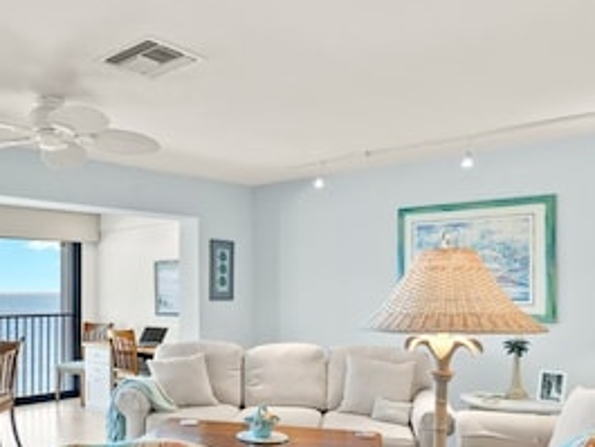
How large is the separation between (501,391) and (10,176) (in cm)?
406

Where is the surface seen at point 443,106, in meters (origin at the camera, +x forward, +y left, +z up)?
(4.05, -0.78, 0.66)

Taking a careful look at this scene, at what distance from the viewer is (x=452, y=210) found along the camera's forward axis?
5.56 meters

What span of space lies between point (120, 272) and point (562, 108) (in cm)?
477

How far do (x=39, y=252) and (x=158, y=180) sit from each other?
97.9 inches

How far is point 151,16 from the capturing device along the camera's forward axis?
8.09 feet

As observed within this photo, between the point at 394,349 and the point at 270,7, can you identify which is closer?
the point at 270,7

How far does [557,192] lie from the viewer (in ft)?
17.0

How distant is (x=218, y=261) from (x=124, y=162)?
1534 mm

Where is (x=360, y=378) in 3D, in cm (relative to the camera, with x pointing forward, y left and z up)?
(481, -42, -116)

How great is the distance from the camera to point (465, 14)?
276 centimetres

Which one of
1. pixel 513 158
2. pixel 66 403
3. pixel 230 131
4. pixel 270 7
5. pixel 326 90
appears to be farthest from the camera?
pixel 66 403

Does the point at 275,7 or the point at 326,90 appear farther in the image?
the point at 326,90

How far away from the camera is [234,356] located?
5057 millimetres

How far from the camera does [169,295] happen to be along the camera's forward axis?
22.3 ft

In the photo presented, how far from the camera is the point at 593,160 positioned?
200 inches

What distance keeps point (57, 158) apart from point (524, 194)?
359cm

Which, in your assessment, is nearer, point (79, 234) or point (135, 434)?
point (135, 434)

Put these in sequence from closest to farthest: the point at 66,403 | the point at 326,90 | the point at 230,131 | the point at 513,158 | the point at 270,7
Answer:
the point at 270,7, the point at 326,90, the point at 230,131, the point at 513,158, the point at 66,403

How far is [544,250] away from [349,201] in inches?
64.3

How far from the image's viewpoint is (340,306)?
603 centimetres

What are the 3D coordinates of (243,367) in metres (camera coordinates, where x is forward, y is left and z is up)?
(5.04, 0.46, -1.17)

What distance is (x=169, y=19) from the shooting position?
2504mm
